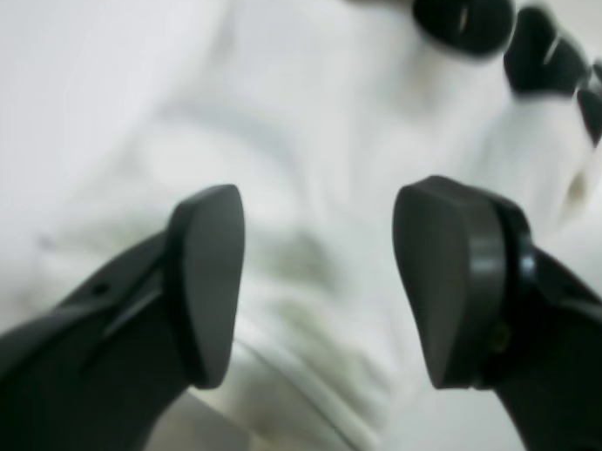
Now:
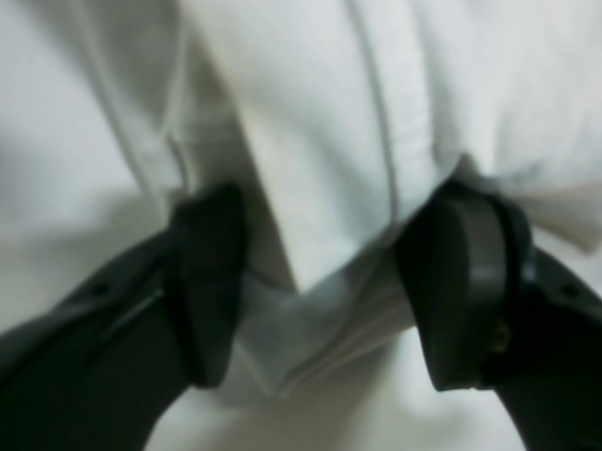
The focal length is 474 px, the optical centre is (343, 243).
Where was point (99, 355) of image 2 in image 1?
on the gripper
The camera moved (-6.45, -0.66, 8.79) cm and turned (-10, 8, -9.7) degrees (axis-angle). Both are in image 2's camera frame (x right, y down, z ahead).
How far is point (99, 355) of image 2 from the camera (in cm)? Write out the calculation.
In image 1: it moves with the camera, so can't triangulate
Depth ≈ 6.9 cm
